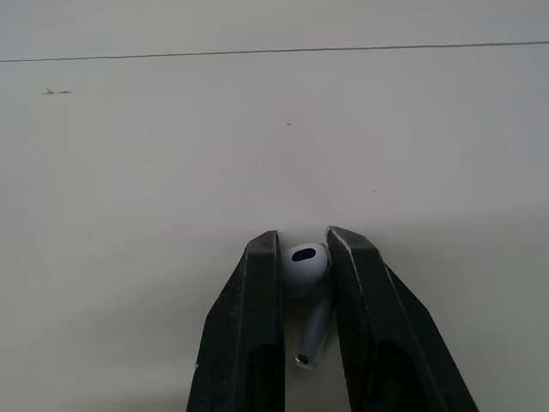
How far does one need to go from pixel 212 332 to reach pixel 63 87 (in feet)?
0.427

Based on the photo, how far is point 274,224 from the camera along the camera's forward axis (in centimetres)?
10.5

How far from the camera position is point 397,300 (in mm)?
66

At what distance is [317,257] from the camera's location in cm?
8.7

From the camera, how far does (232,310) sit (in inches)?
2.64

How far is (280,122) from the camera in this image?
126 mm

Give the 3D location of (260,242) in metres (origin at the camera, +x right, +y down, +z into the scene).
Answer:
(-0.004, 0.008, 0.081)

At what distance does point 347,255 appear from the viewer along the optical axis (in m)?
0.077

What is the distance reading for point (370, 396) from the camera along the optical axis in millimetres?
65

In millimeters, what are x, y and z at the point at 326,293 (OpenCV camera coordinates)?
(13, 22, 87)

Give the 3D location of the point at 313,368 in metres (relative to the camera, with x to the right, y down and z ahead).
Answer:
(0.009, 0.041, 0.085)

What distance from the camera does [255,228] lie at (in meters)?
0.104

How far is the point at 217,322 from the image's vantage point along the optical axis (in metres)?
0.065
